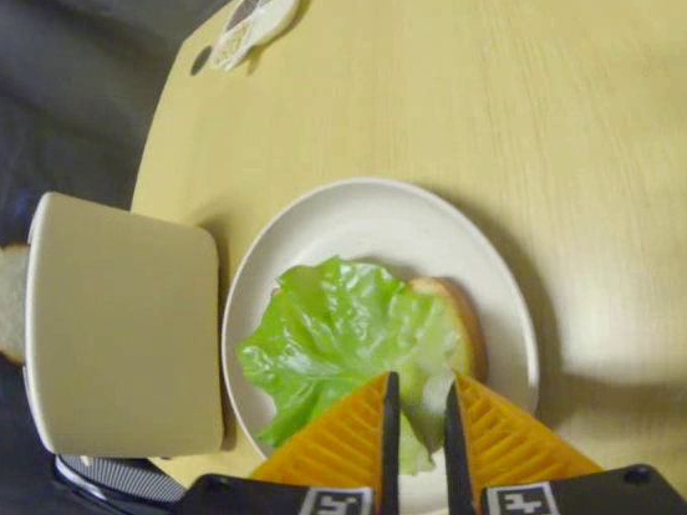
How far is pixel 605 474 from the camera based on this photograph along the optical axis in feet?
0.21

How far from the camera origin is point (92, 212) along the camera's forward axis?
0.27m

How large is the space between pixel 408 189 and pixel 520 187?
2.27 inches

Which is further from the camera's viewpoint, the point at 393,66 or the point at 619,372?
the point at 393,66

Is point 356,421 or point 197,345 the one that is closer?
point 356,421

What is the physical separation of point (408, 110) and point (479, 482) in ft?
0.79

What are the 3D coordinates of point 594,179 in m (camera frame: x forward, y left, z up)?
(0.163, -0.117, 0.041)

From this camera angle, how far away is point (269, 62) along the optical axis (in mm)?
388

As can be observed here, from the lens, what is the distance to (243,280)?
0.28m

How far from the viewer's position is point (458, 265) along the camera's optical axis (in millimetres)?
192

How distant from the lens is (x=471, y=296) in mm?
186

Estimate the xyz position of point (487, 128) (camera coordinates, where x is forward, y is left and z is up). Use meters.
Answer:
(0.207, -0.078, 0.082)

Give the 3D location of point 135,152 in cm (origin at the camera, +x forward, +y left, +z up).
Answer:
(76.9, 45.8, 23.9)

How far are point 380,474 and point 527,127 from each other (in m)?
0.20

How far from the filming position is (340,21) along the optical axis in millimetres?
323

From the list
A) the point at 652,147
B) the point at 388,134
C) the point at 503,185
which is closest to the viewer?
the point at 652,147

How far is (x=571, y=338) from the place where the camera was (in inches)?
6.36

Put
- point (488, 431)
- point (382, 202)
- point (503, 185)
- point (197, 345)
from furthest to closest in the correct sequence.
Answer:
point (197, 345), point (382, 202), point (503, 185), point (488, 431)

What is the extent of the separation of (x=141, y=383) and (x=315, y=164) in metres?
0.23

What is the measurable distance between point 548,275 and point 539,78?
4.98 inches

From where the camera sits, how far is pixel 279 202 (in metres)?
0.32

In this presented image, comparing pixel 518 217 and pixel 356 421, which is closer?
pixel 356 421

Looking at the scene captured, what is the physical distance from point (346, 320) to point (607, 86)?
0.638 ft
